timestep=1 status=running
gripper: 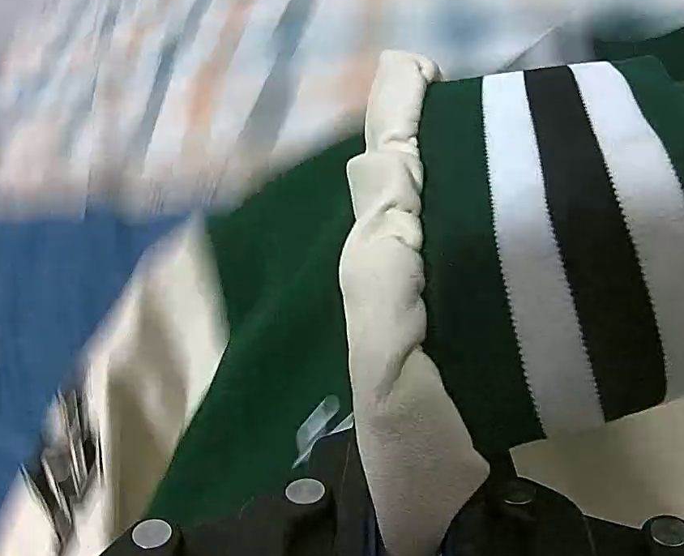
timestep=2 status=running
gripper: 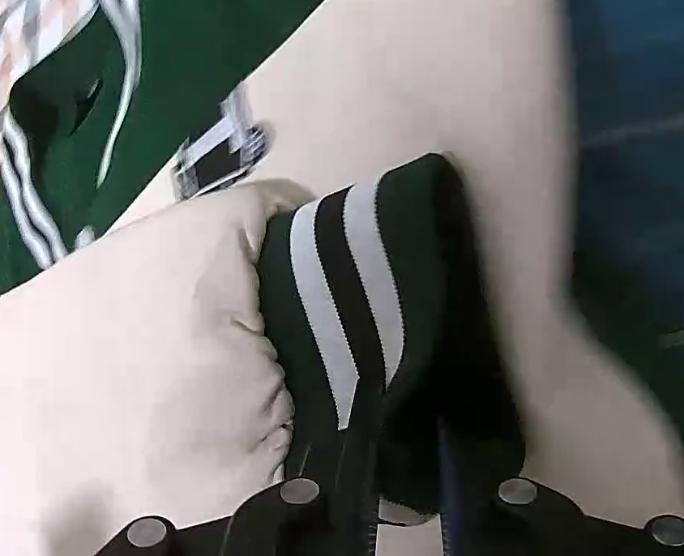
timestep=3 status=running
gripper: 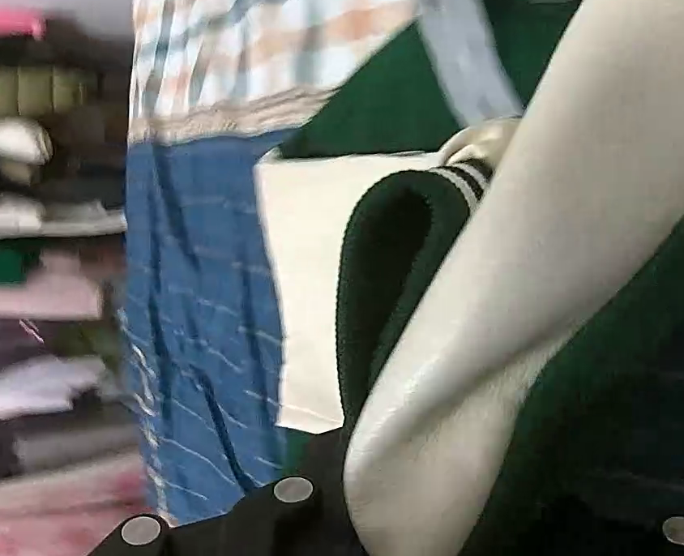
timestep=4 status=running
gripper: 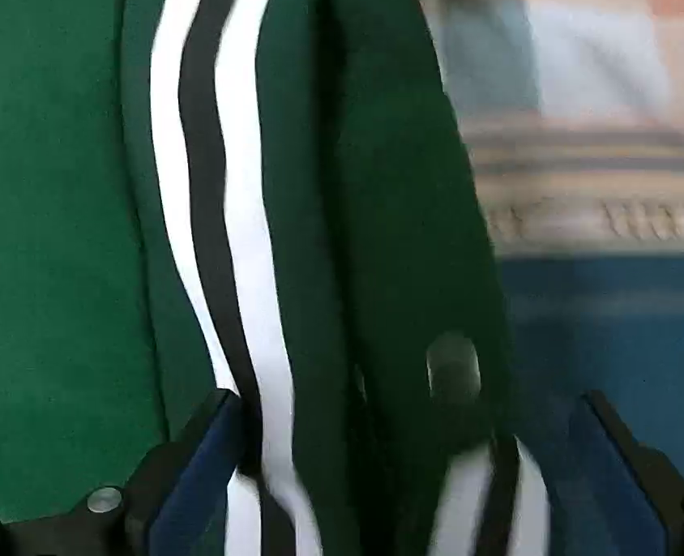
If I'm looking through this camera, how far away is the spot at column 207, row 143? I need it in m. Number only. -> 0.114
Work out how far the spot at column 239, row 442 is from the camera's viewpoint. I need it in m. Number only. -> 0.117
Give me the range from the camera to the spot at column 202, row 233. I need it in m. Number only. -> 0.118
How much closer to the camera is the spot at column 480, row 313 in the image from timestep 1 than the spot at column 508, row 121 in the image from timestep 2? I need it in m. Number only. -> 0.059
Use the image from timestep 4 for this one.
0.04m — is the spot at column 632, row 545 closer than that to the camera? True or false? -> false
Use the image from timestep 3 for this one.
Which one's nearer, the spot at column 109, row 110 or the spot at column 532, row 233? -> spot at column 532, row 233
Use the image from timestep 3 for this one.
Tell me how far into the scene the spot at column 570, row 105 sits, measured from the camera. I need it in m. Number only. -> 0.065
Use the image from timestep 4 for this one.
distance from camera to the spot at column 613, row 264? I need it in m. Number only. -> 0.140
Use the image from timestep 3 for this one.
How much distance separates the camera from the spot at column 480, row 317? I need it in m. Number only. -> 0.072
